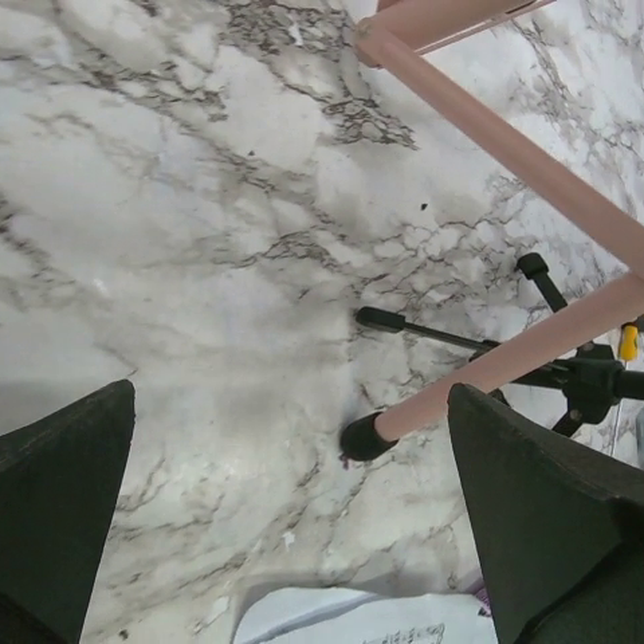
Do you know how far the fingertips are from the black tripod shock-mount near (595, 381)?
17.8 centimeters

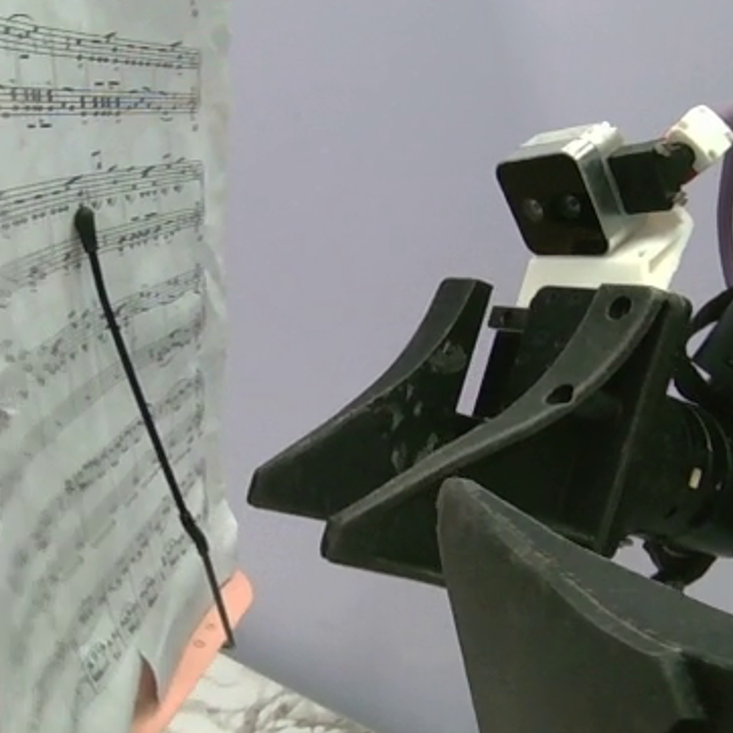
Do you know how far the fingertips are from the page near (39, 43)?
14.0 centimeters

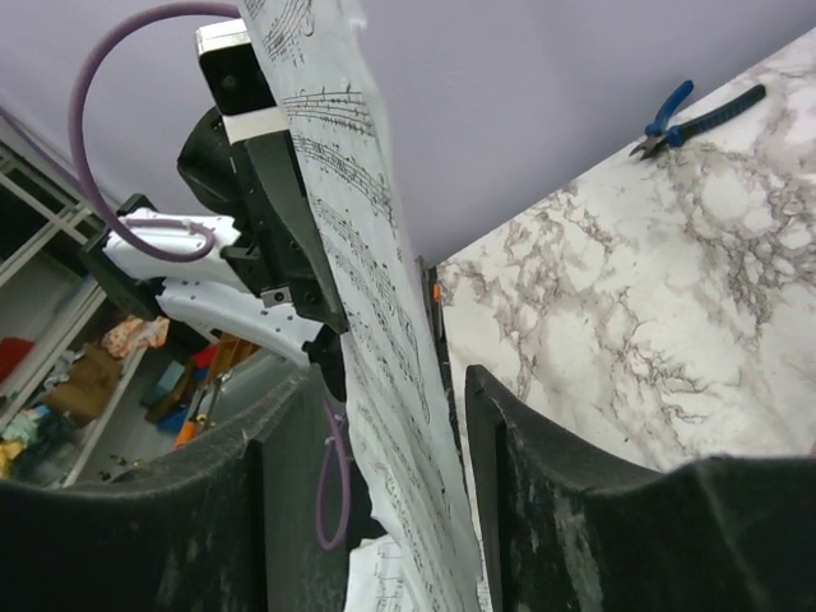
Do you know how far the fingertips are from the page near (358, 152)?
6.4 centimeters

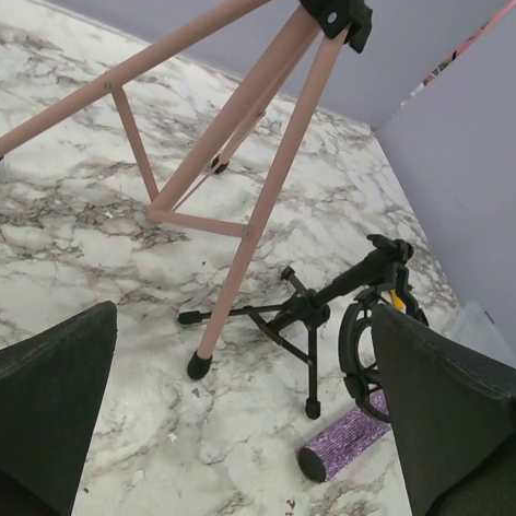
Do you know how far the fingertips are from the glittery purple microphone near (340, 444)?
32.7 centimeters

